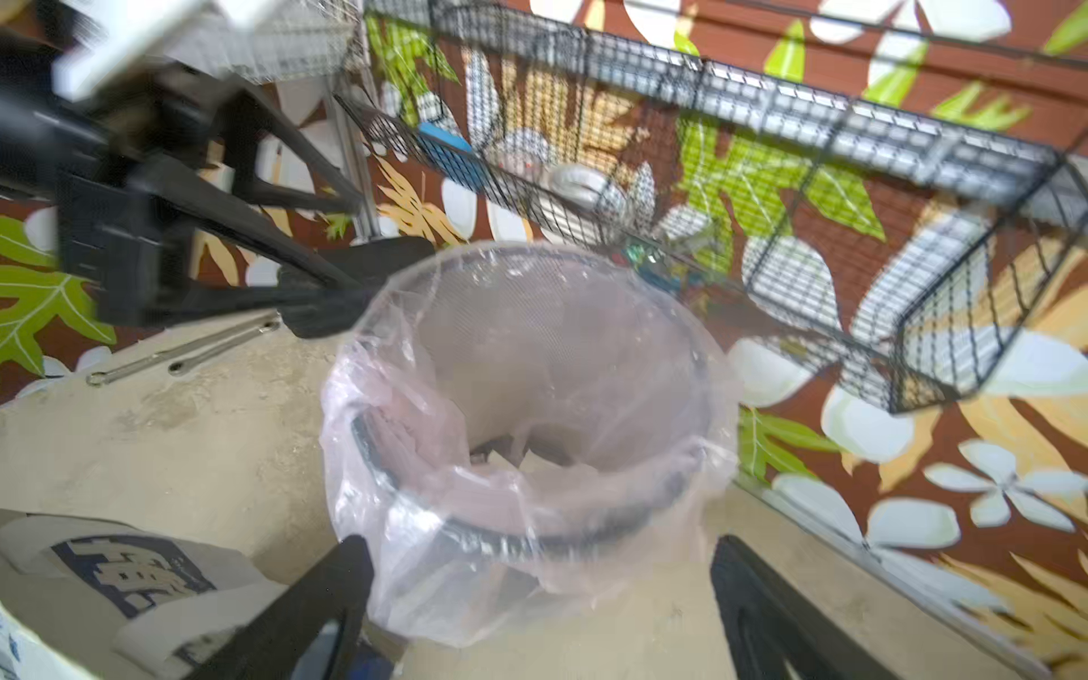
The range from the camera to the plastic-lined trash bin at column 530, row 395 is 43.1 cm.
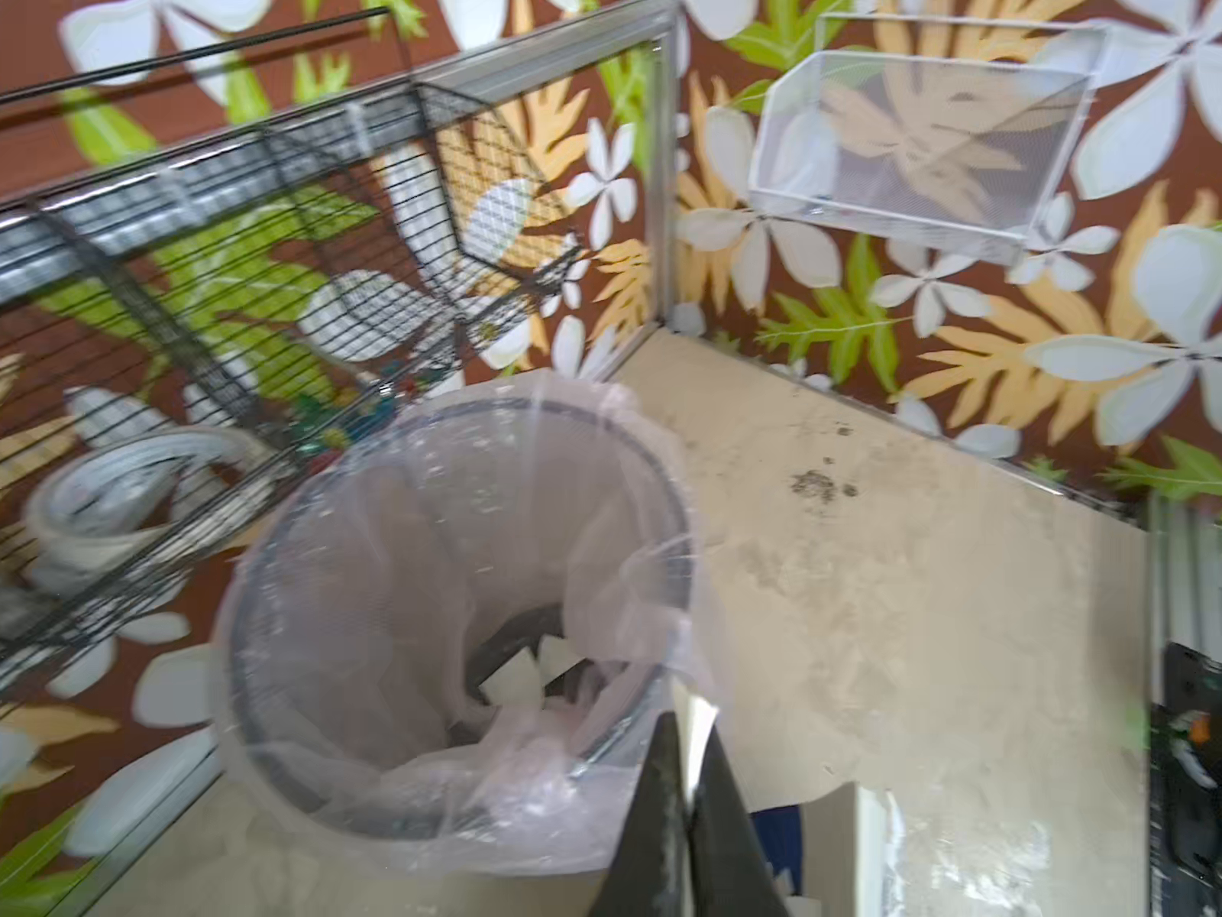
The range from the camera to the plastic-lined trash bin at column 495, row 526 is 38.9 cm.
